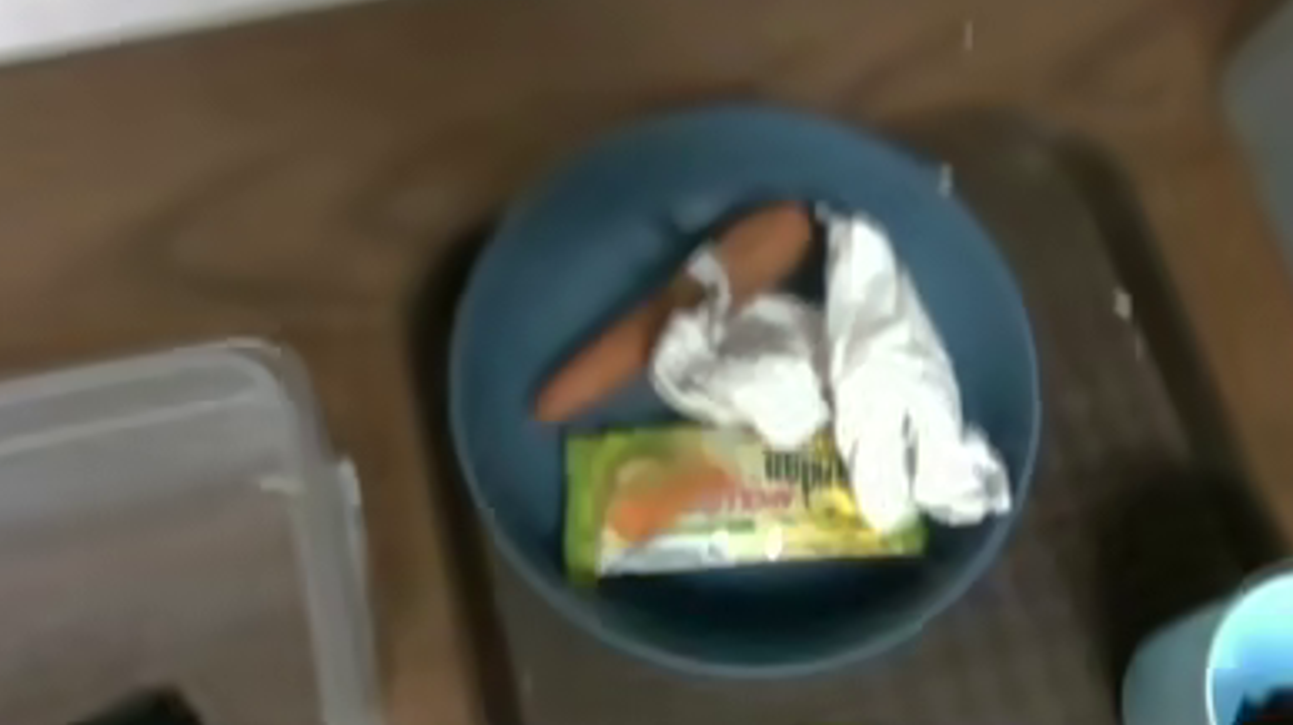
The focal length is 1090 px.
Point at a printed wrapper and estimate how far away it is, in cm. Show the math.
Pixel: (736, 496)
Opposite edges: (735, 431), (745, 561)
Apparent size = sqrt((745 - 735)**2 + (561 - 431)**2) = 130 px
Physical size ~ 4.7 cm
Depth = focal length * physical size / apparent size = 1090 * 4.7 / 130 = 39.4 cm
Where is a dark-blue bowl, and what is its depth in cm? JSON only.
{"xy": [743, 609], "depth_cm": 38.8}
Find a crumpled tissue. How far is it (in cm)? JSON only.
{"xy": [846, 379], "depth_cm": 36.6}
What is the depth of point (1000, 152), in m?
0.463
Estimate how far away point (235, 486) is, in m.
0.397
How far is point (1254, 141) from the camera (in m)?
0.467
